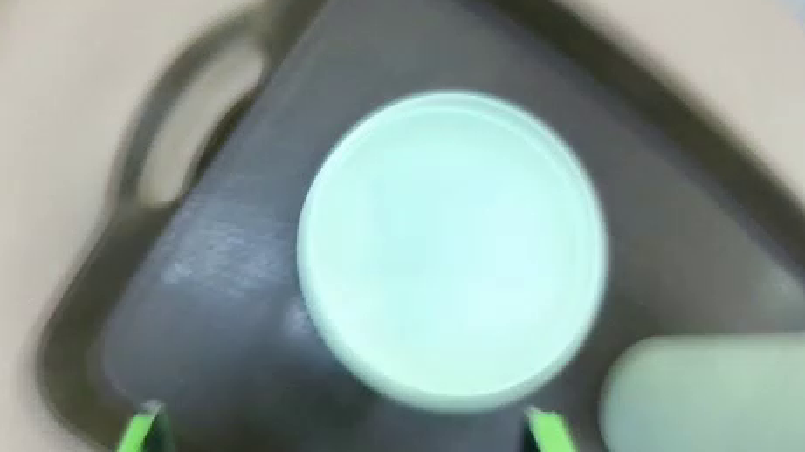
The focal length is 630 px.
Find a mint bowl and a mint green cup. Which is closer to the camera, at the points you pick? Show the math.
Mint bowl: at (451, 248), depth ≈ 24.7 cm
Mint green cup: at (748, 428), depth ≈ 17.1 cm
Compare the depths: 17.1 < 24.7
Closer: mint green cup
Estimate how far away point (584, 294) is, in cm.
22.9
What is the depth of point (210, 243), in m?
0.27
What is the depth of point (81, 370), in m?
0.25
